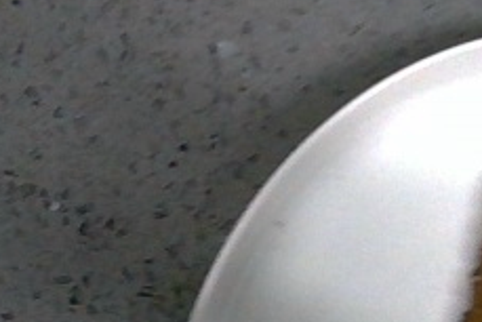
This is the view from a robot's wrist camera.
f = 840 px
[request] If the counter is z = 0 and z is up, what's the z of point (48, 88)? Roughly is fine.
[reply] approximately 0.00 metres
